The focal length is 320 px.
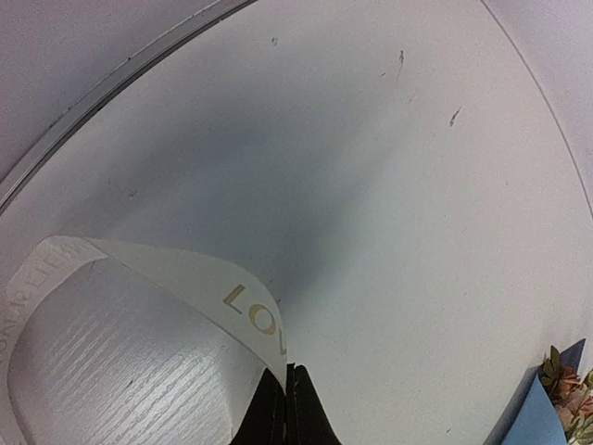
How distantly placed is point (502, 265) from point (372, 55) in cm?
20.1

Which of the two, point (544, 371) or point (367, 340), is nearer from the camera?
point (367, 340)

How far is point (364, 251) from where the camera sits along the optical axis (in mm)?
182

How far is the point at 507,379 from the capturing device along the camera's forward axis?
22.8 cm

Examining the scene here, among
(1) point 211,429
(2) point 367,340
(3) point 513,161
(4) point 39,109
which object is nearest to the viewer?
(4) point 39,109

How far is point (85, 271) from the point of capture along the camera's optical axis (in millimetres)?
133

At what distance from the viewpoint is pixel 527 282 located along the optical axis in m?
0.240

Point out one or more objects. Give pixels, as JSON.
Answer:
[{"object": "flowers", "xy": [567, 387]}]

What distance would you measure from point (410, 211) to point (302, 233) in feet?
0.250

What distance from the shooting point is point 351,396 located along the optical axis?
0.572 feet

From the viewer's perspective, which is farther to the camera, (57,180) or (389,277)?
(389,277)

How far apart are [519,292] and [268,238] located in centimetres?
24.4

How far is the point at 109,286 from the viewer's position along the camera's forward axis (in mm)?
137

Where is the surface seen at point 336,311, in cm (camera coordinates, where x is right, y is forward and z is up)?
(2.8, 17.4, -5.4)

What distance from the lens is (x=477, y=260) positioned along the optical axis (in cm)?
21.5

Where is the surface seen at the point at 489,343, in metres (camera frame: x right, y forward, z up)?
(0.172, 0.218, -0.109)

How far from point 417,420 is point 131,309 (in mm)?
212

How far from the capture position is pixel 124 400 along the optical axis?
0.438 ft
